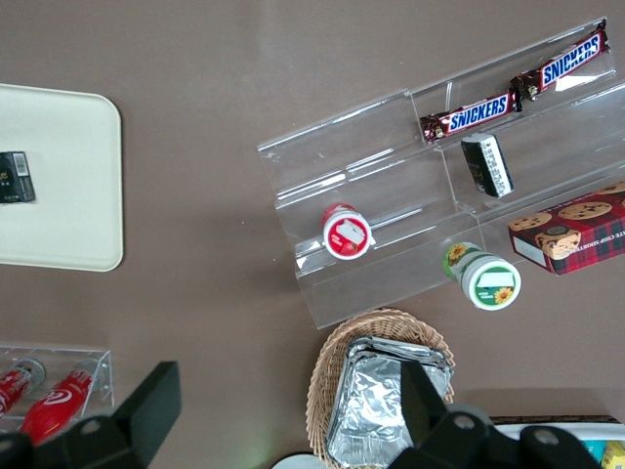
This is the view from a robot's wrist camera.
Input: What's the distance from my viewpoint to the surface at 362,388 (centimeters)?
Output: 56.4 cm or so.
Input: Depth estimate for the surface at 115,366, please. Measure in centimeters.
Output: Close to 64.8 cm.
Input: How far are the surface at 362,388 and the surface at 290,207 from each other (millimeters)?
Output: 285 mm or so.
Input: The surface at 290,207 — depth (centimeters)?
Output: Somewhere near 58.1 cm.
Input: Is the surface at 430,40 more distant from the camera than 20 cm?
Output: Yes.
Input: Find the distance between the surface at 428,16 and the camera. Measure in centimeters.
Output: The depth is 53.0 cm.
